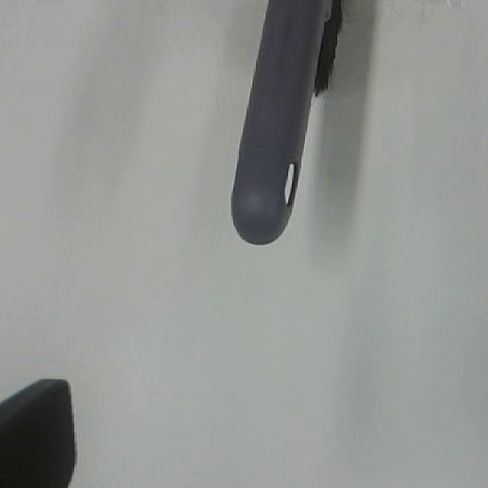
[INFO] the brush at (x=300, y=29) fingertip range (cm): 22.5
